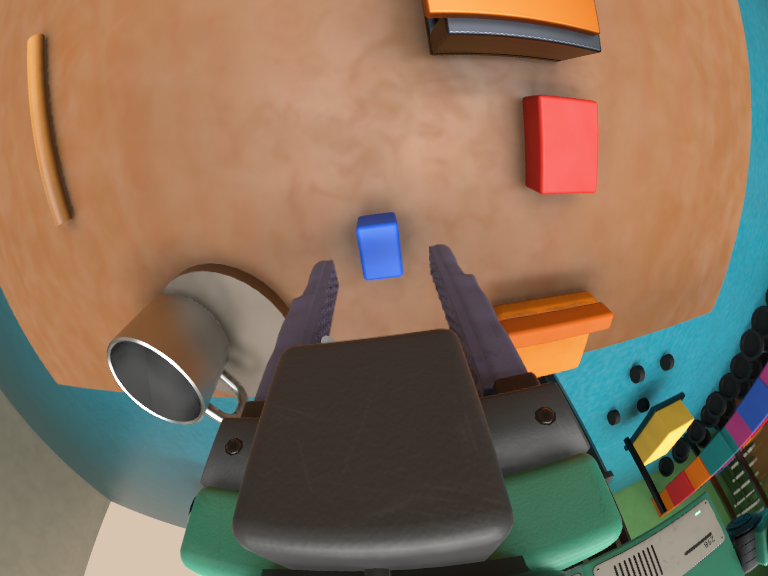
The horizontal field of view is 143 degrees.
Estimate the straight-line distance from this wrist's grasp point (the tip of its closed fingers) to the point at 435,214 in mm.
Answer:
78

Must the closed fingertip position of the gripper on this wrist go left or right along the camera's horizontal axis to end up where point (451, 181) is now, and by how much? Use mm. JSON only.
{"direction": "right", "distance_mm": 49}

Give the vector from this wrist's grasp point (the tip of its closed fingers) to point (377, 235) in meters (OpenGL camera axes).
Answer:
(-0.003, 0.022, -0.028)

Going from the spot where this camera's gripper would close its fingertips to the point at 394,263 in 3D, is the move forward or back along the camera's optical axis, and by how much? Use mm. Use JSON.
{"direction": "forward", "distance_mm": 39}

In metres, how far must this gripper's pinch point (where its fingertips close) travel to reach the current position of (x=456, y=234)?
0.088

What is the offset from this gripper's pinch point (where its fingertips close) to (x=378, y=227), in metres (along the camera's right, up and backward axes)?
(-0.003, 0.027, -0.026)

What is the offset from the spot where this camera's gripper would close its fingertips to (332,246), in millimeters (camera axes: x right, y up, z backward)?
(-39, 20, -63)

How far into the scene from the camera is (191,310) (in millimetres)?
220

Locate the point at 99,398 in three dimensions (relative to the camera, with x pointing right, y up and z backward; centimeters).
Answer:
(-232.9, -90.4, -163.3)

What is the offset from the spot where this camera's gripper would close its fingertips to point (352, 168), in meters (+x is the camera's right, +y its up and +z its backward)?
(-0.021, 0.071, -0.034)

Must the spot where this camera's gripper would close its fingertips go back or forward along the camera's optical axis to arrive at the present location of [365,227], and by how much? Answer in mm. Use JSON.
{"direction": "forward", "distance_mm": 27}

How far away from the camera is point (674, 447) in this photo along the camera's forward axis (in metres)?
2.514

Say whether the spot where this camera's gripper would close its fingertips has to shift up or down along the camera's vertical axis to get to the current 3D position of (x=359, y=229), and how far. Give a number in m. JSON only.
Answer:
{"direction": "up", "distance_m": 0.026}

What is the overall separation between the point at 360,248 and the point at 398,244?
0.082 ft

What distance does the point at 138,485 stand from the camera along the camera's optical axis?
8.540 ft

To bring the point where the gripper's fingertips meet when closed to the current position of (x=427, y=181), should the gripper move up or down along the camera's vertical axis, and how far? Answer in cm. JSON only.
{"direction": "up", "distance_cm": 6.4}

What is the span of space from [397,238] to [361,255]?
2.7 centimetres

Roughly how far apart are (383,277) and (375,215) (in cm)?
4.4

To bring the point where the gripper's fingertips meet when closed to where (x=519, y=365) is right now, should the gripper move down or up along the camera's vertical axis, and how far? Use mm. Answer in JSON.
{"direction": "down", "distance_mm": 34}

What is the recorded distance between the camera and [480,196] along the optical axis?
21.4 centimetres
